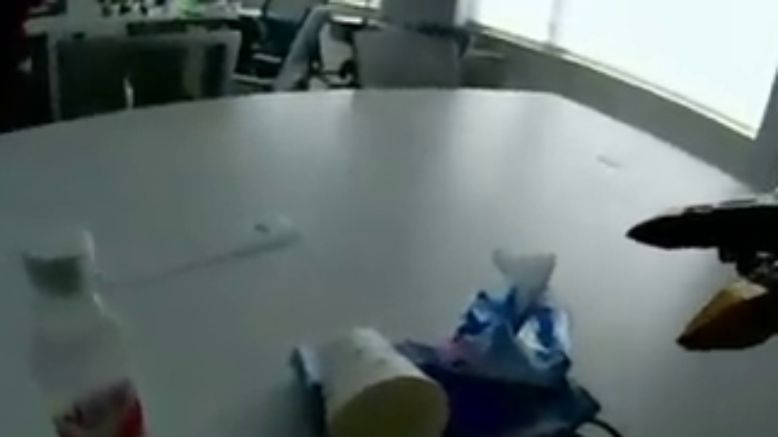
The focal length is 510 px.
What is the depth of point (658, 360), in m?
0.411
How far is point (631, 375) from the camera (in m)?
0.396
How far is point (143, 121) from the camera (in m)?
0.753
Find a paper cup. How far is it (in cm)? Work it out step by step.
Pixel: (385, 409)
Edge pixels: (328, 407), (443, 393)
Size in the image = sqrt((443 - 328)^2 + (407 - 393)^2) = 116 px
True size: about 6.4 cm
Depth = focal length * true size / size in the image = 510 * 6.4 / 116 = 28.1 cm
